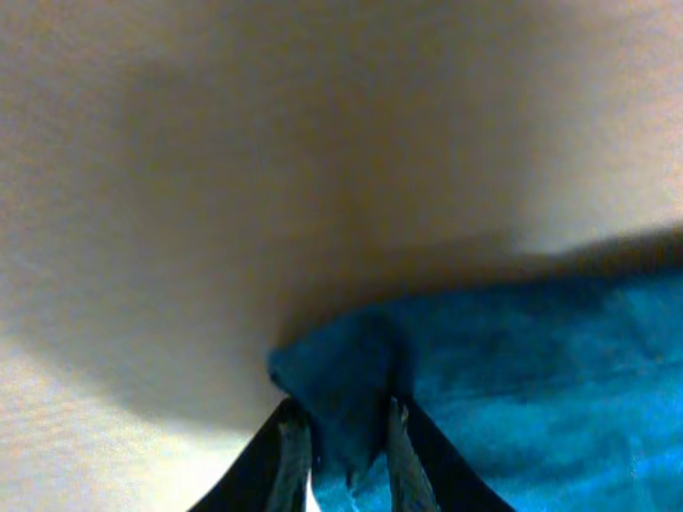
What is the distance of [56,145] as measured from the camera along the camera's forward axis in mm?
83

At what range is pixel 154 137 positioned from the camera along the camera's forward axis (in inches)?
3.23

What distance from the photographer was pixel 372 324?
0.294 ft

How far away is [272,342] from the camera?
92 mm

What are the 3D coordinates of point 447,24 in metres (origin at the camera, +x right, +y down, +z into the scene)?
(0.017, -0.038, 0.075)

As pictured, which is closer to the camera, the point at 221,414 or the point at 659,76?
the point at 659,76

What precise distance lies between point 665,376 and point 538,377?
2.9cm

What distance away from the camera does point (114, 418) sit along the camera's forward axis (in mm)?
98

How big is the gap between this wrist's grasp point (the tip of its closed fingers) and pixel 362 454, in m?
0.009

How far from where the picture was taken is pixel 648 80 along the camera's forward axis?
0.249 ft

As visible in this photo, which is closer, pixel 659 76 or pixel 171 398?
pixel 659 76

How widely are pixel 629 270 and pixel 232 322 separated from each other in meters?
0.077

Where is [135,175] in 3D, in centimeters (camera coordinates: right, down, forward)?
(-3.7, -1.5, 8.4)

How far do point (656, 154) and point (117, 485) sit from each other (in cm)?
12.8

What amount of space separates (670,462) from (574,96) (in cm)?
9.1

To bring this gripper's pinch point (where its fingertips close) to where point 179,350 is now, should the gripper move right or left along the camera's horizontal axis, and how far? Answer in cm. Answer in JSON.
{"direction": "left", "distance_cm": 3.3}

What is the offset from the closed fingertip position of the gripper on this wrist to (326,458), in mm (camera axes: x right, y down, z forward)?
(-4, 9, 2)

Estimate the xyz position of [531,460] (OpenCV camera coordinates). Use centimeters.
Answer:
(4.3, 4.7, 10.4)

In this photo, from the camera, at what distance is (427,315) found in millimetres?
89

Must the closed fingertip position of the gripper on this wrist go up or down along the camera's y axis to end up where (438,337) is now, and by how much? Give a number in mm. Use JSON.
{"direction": "up", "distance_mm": 18}

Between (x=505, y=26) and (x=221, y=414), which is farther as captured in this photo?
(x=221, y=414)

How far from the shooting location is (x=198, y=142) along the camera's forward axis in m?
0.082

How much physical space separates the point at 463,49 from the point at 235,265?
0.055 metres

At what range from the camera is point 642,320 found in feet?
0.303
